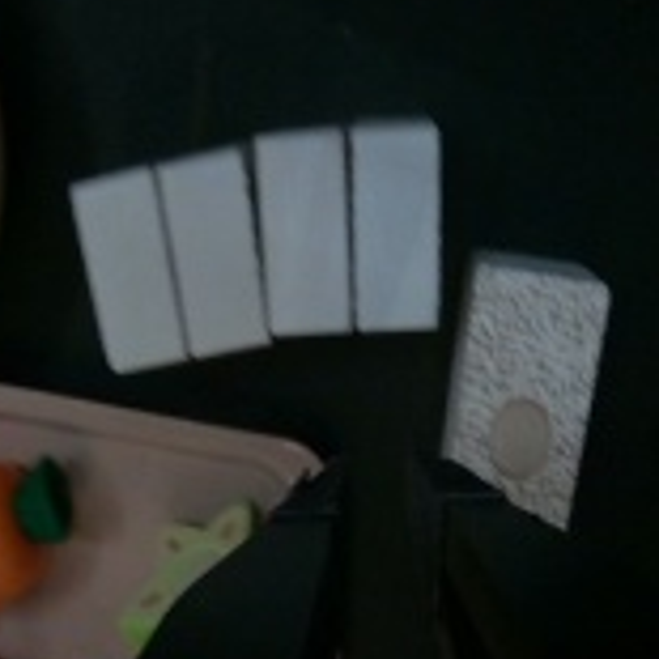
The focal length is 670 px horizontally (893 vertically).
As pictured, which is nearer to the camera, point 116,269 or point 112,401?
point 116,269

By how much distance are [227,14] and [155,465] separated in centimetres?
11.2

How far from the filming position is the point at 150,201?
0.177 metres

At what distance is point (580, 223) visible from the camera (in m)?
0.201

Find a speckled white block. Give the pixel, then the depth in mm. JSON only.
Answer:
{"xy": [525, 384], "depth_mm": 190}

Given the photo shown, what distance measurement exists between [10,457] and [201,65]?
0.120 m

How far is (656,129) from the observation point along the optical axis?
195mm

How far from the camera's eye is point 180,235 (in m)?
0.178

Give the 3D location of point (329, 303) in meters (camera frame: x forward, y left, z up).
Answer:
(0.176, 0.000, 0.005)

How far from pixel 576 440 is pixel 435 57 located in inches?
3.66

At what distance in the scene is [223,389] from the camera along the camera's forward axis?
224 millimetres

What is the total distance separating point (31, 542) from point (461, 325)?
0.485ft

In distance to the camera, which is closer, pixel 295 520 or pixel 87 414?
pixel 295 520

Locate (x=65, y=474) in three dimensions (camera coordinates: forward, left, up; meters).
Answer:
(0.232, 0.092, -0.038)

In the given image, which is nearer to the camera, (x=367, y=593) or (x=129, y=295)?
(x=129, y=295)

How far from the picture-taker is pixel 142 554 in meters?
0.236

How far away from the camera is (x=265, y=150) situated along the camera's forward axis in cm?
17.1

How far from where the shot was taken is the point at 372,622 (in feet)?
0.762
